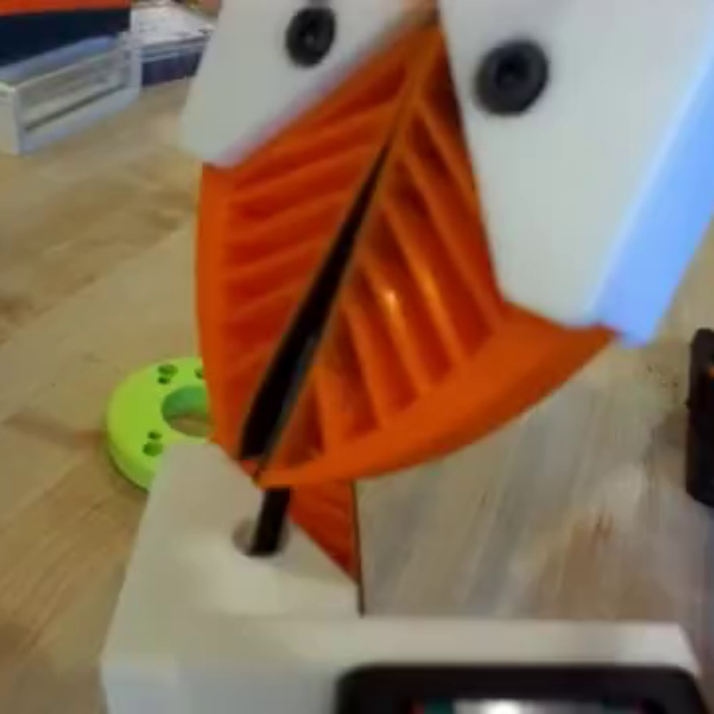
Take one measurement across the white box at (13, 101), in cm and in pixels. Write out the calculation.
Actual size ≈ 6.9 cm
Endpoints: (12, 64), (15, 153)
Size in the image = √((15 − 12)² + (153 − 64)²) = 89 px
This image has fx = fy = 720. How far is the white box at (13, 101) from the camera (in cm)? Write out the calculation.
Distance = focal length × actual size / size in the image = 720 × 6.9 / 89 = 55.8 cm
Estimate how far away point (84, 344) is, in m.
0.41
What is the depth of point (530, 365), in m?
0.11
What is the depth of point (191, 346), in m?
0.43
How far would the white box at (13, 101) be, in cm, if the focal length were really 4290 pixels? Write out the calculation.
Distance = focal length × actual size / size in the image = 4290 × 6.9 / 89 = 332.6 cm
